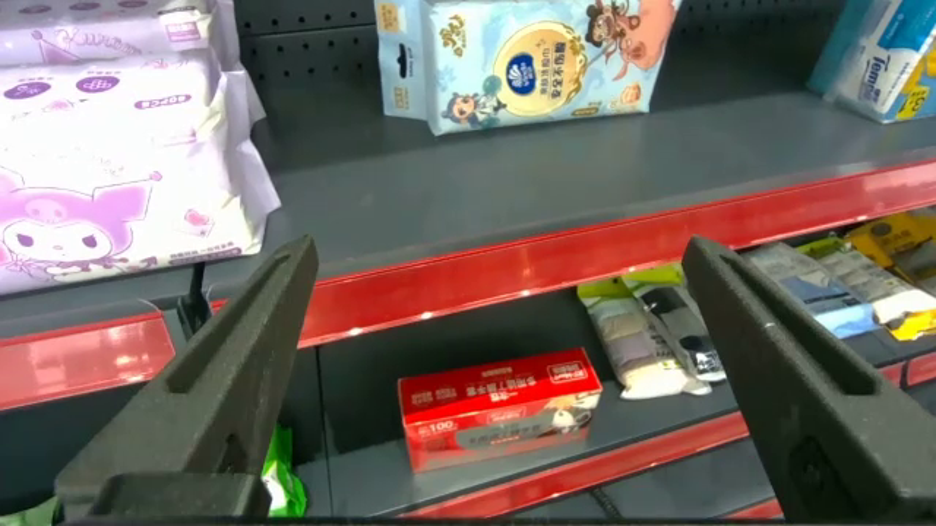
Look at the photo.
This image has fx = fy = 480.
Input: How far does the red box at (497, 406) extend at its longest?
Output: 238 mm.
Input: Which one is less deep in the scene, the purple tissue packs at (103, 161) or the red box at (497, 406)?
Output: The purple tissue packs.
Input: Work out how far the purple tissue packs at (103, 161) is from the red box at (497, 406).
Output: 437 mm.
